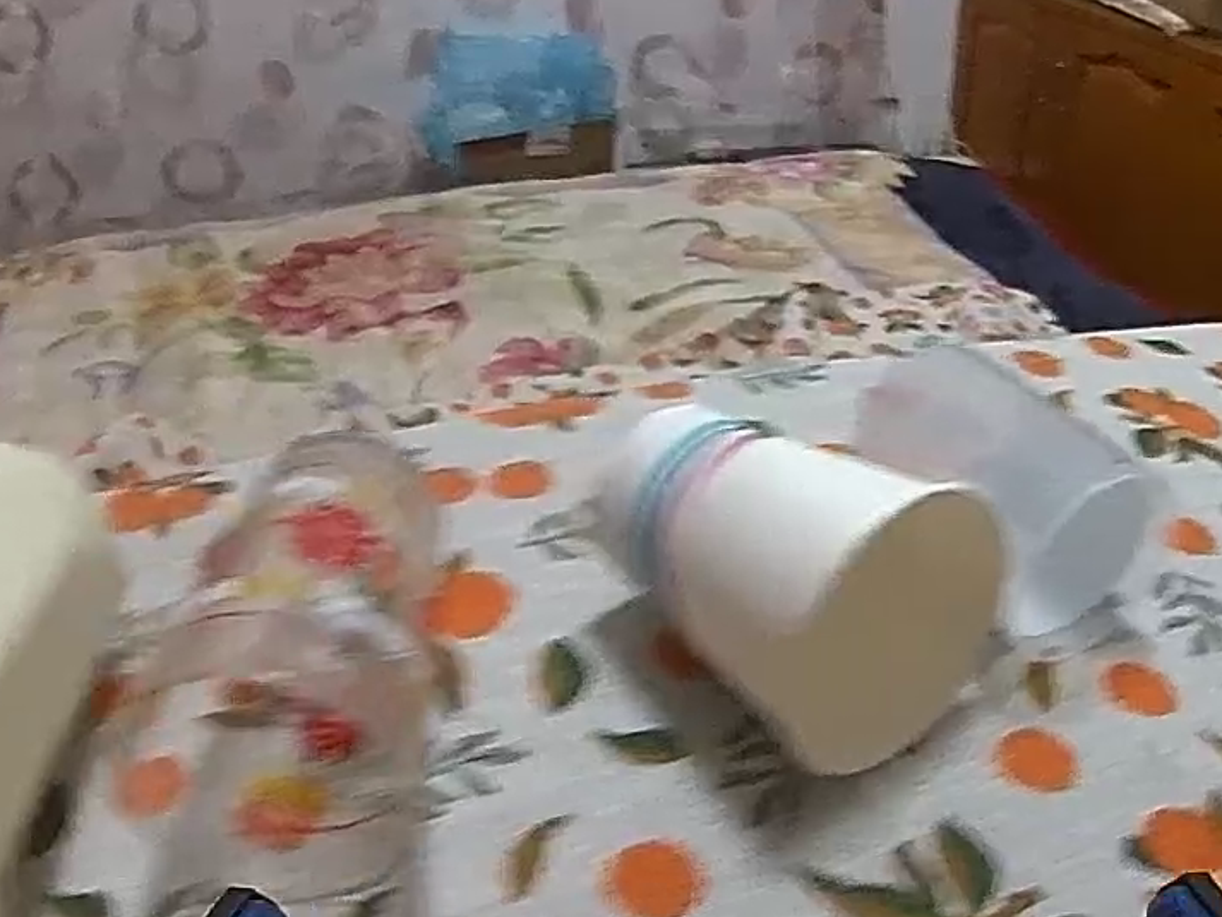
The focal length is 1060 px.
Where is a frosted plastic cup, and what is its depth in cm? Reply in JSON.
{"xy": [945, 415], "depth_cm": 28.1}
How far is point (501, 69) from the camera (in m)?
1.814
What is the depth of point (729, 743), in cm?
25.3
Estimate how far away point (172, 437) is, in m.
0.810
